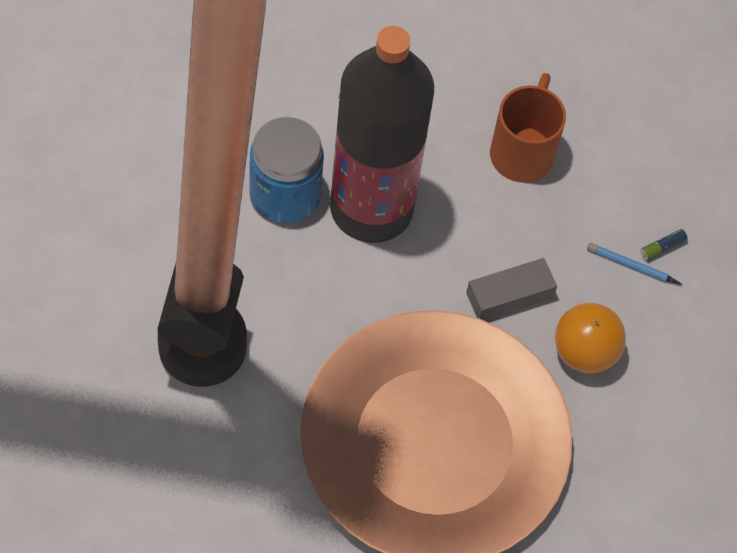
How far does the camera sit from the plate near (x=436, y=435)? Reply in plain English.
Around 6.2 feet.

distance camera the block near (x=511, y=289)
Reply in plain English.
Estimated at 6.3 feet.

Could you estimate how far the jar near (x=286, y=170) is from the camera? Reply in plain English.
Roughly 6.2 feet from the viewpoint.

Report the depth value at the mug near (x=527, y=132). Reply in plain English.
6.7 feet from the camera.

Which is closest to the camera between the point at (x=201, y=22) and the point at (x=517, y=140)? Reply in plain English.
It looks like the point at (x=201, y=22) is nearer.

